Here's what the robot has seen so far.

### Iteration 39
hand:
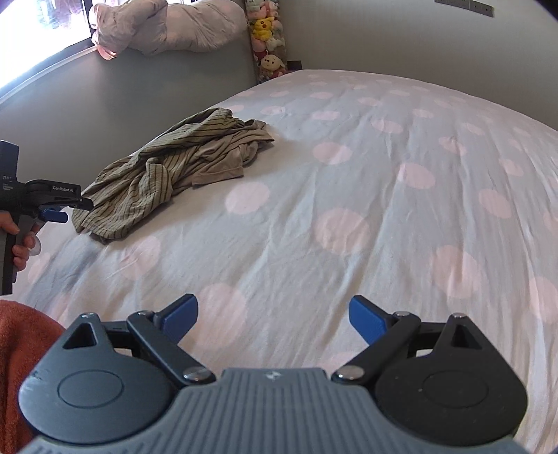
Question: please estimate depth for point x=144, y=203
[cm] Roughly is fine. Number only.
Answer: 37

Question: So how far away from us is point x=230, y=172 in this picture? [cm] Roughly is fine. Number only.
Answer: 42

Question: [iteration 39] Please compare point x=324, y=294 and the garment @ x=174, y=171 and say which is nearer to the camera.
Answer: point x=324, y=294

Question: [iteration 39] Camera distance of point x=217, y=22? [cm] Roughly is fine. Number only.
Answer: 127


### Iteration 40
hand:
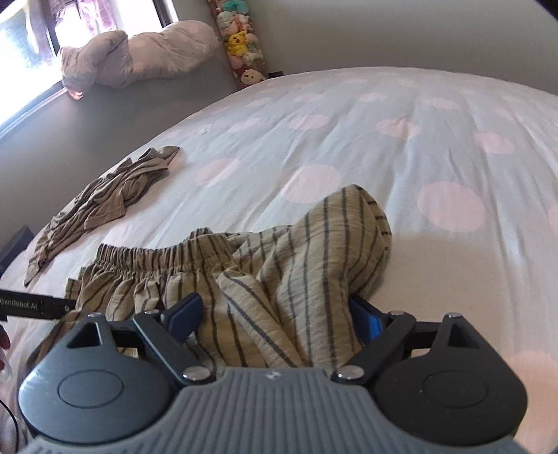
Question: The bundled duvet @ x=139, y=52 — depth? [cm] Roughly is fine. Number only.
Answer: 109

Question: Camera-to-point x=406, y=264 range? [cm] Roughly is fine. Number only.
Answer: 17

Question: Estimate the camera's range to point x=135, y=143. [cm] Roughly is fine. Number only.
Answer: 139

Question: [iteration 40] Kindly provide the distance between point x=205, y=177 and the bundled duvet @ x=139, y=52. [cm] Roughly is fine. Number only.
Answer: 140

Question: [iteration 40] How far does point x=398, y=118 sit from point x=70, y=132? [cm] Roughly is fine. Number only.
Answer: 152

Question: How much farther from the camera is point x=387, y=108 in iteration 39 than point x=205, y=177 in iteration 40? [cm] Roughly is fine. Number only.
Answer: 24

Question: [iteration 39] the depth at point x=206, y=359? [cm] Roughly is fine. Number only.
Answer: 22

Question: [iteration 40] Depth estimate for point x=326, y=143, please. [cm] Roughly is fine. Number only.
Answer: 34

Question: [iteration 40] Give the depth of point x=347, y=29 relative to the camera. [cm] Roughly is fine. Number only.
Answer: 131

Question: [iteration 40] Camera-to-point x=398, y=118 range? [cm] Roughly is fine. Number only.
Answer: 37

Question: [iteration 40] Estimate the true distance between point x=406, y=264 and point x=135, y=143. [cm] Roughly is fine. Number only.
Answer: 166

